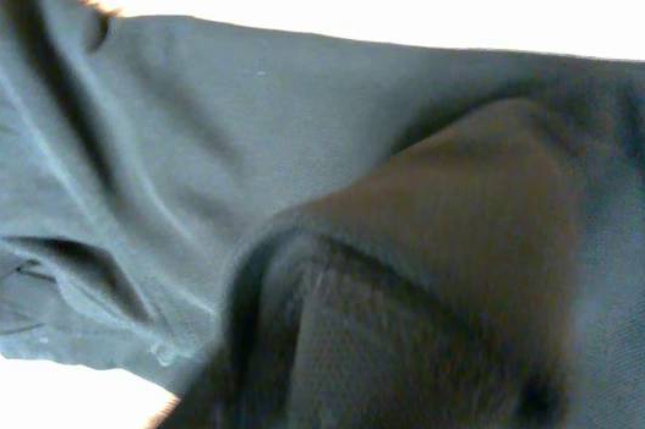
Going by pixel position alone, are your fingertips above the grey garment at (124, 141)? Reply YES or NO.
NO.
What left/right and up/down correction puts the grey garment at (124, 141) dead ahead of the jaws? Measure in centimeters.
6.1 centimeters left / 3.2 centimeters up.
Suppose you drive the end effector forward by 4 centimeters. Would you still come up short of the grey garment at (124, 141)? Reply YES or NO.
YES.
